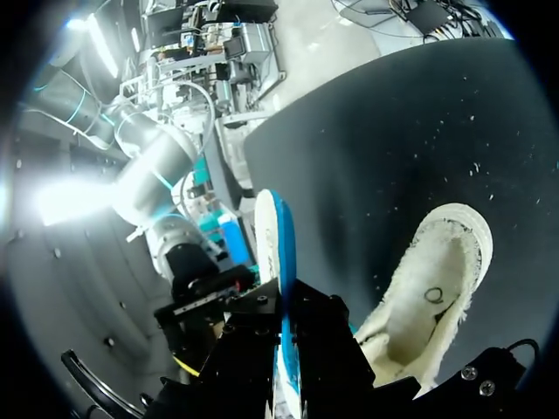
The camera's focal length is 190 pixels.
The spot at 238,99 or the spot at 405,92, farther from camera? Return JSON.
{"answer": "spot at 238,99"}
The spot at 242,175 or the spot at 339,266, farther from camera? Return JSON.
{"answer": "spot at 242,175"}
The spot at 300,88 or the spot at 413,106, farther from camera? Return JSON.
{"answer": "spot at 300,88"}
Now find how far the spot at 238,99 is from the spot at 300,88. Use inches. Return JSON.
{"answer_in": 67}
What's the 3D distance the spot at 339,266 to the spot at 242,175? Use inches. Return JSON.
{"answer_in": 40}
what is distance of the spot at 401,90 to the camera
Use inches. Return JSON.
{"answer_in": 4}
